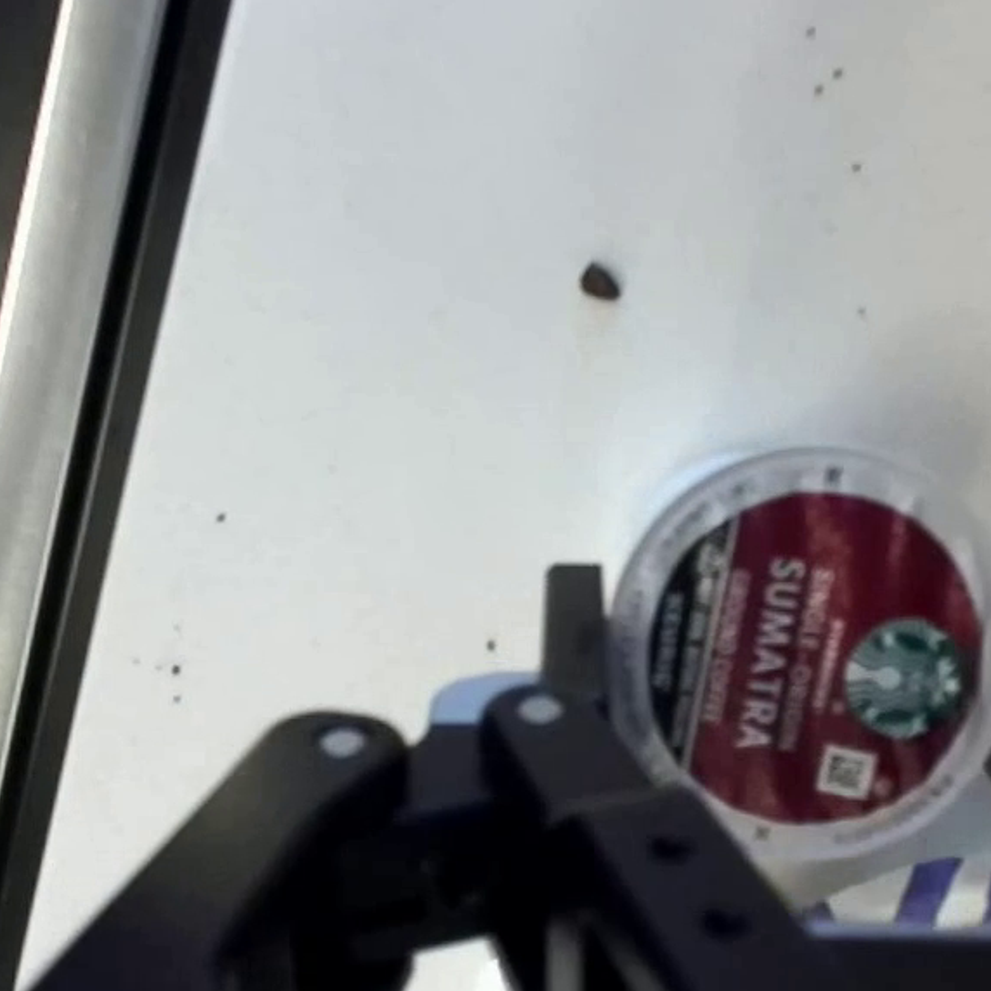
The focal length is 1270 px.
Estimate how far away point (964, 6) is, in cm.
17.7
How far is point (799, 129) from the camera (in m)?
0.18
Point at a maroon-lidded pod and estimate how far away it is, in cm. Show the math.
Location: (811, 612)
Edge pixels: (663, 511), (968, 784)
Size in pixels = √((968 - 663)² + (784 - 511)²) = 409 px
Physical size ≈ 5.0 cm
Distance = focal length · physical size / size in pixels = 1270 · 5.0 / 409 = 15.5 cm
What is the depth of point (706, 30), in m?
0.18
